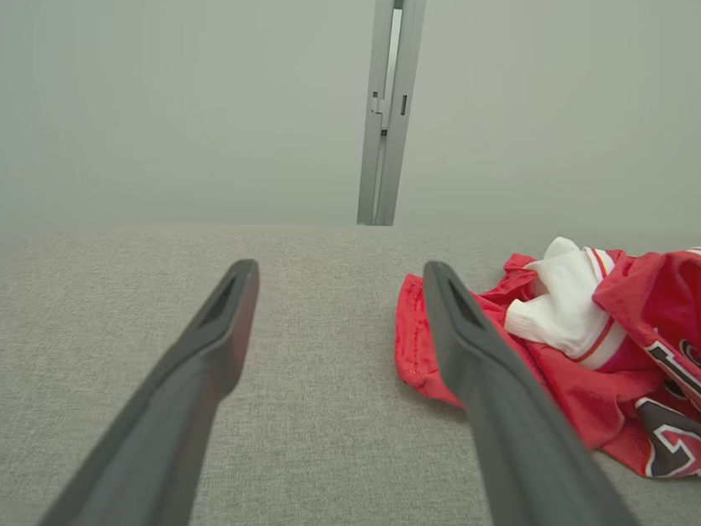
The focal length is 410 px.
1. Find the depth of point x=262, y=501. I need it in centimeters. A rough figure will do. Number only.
21
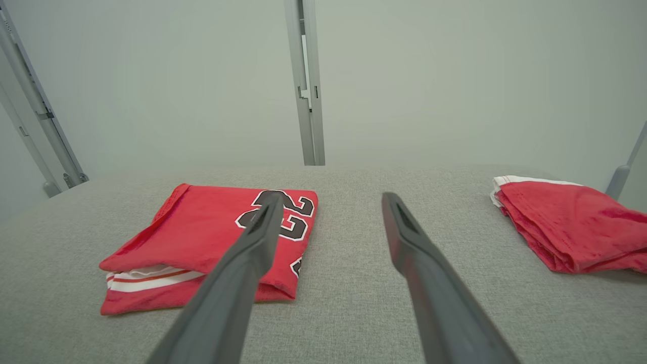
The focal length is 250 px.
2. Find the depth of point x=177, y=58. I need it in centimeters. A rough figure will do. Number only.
79
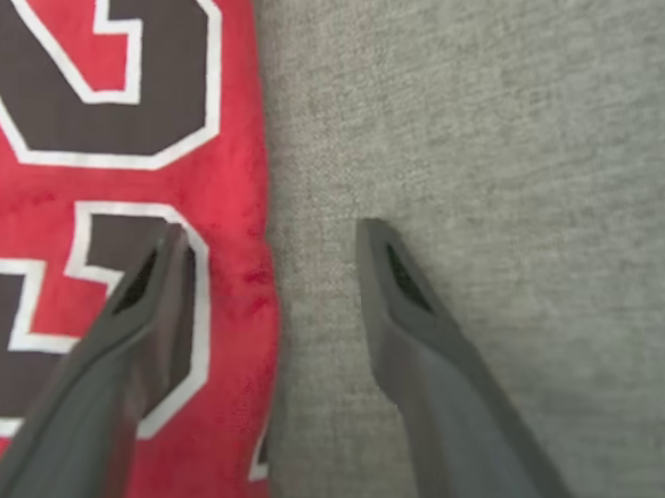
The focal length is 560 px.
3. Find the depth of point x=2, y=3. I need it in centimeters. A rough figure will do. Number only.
11
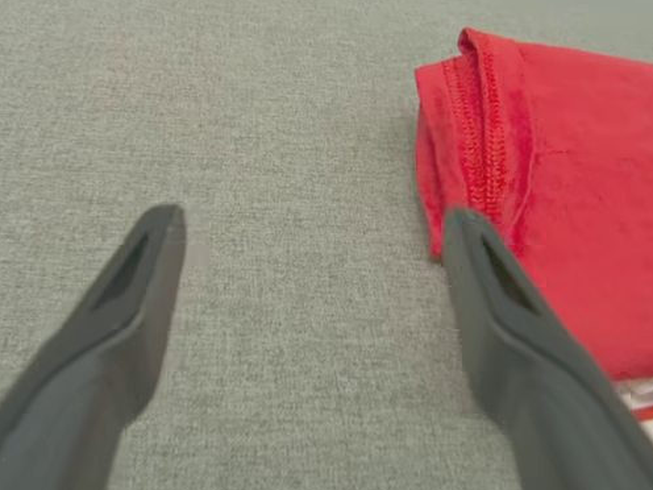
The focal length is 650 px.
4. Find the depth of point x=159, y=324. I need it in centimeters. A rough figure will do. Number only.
9
